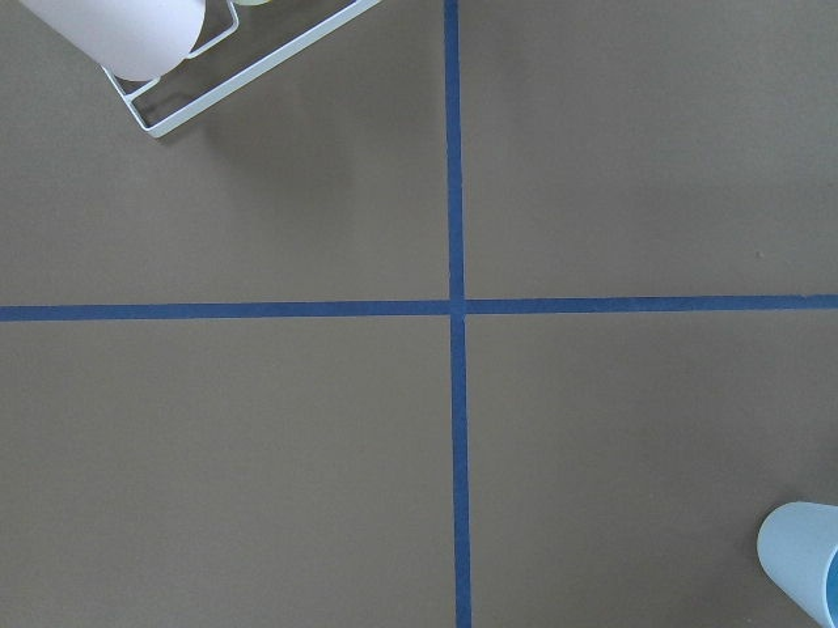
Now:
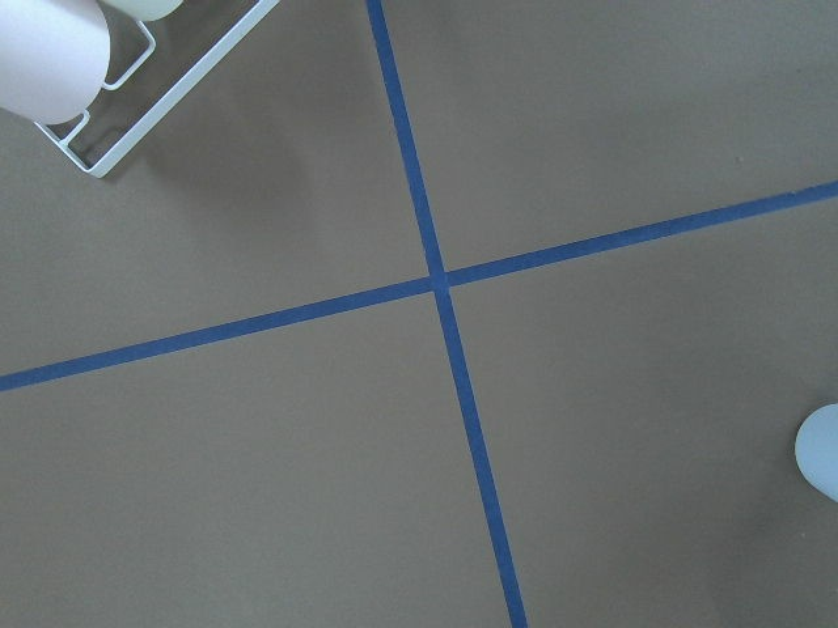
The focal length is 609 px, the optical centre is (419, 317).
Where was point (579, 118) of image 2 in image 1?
[620, 183]
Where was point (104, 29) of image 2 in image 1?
[202, 5]
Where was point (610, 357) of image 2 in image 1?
[603, 413]
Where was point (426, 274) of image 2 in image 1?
[446, 297]
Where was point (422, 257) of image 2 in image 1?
[446, 280]
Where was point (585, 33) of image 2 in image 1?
[642, 106]
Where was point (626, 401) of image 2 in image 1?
[609, 457]
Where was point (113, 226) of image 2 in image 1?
[158, 187]
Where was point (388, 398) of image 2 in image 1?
[385, 407]
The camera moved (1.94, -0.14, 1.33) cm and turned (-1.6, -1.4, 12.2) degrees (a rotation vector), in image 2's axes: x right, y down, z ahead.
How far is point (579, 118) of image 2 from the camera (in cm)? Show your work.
Match in image 1: (620, 183)
Lens distortion: small
Corrected for the turn = (620, 183) rotated by (1.6, 1.4, -12.2) degrees = (603, 122)
Shift in x = 603 - 579 = 24 px
Pixels from centre = 603 - 419 = 184 px
Depth = (focal length × move right - pixels from centre × move ahead) / shift = (609 × 1.94 - 184 × 1.33) / 24 = (1181.46 - 244.72) / 24 = 936.74 / 24 = 39.0 cm
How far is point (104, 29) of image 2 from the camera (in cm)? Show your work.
Match in image 1: (202, 5)
Lens distortion: small
Corrected for the turn = (202, 5) rotated by (1.6, 1.4, -12.2) degrees = (153, 38)
Shift in x = 153 - 104 = 49 px
Pixels from centre = 153 - 419 = -266 px
Depth = (focal length × move right - pixels from centre × move ahead) / shift = (609 × 1.94 - (-266) × 1.33) / 49 = (1181.46 - (-353.78)) / 49 = 1535.24 / 49 = 31.3 cm
